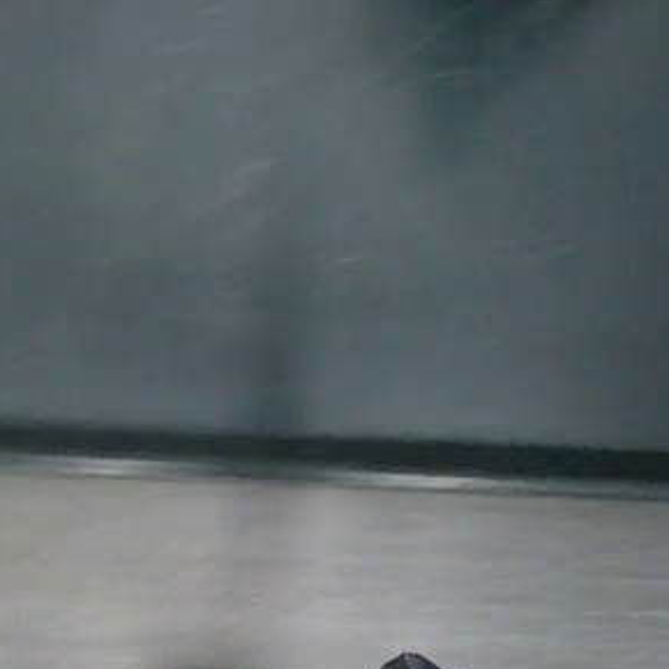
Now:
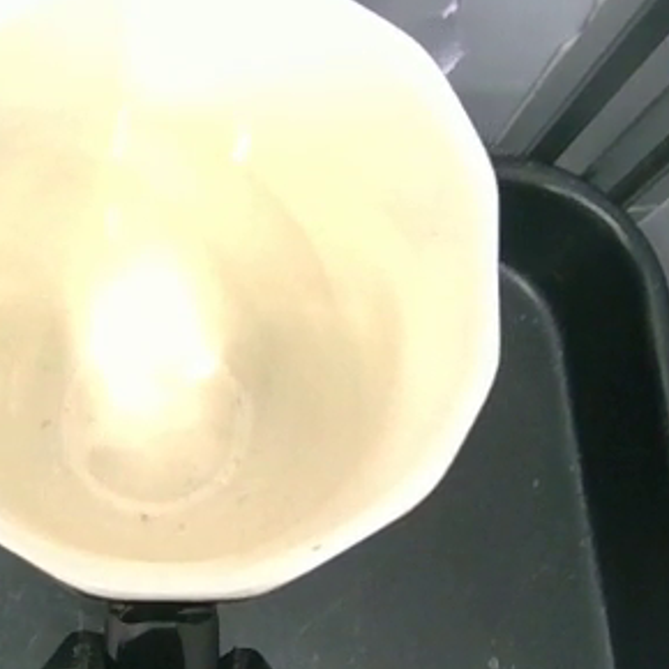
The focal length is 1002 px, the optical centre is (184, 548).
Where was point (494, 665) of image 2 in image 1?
out of view
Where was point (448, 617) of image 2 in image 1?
out of view
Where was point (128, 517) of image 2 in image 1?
out of view
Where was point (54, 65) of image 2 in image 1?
out of view
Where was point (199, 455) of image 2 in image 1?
out of view
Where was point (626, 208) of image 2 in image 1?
out of view
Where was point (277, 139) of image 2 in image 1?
out of view
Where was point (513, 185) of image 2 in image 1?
out of view
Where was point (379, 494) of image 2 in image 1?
out of view
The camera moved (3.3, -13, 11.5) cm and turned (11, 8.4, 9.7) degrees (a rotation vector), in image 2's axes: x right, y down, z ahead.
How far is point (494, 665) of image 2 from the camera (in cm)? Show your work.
In image 1: out of view, so can't triangulate
Estimated depth ≈ 23.3 cm
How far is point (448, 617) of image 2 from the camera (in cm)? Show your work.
In image 1: out of view, so can't triangulate
Estimated depth ≈ 23.4 cm
